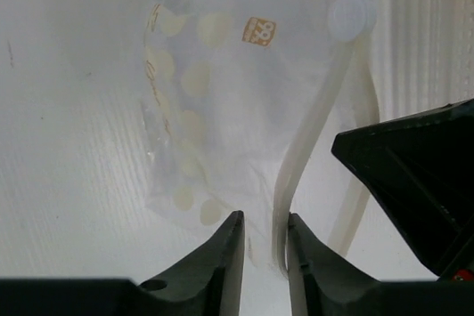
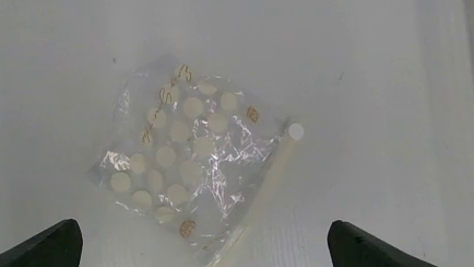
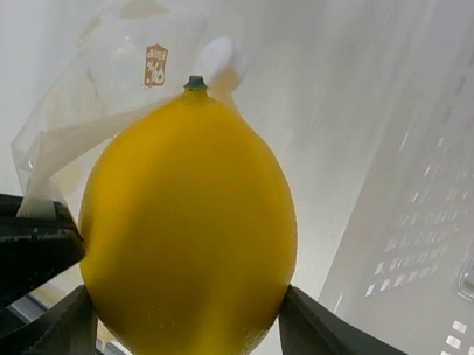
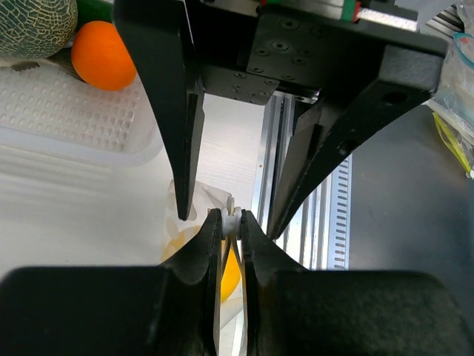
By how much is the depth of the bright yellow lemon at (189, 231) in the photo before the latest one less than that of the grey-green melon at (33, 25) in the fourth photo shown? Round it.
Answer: 16 cm
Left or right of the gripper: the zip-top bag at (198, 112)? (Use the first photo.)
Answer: Left
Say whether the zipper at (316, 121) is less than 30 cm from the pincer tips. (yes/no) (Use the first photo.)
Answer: Yes
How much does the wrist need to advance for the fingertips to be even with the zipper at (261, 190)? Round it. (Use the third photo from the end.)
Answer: About 17 cm
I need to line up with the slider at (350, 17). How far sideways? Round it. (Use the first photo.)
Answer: 6 cm to the right
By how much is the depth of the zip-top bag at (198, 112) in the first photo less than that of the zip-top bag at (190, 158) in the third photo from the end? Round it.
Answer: 15 cm
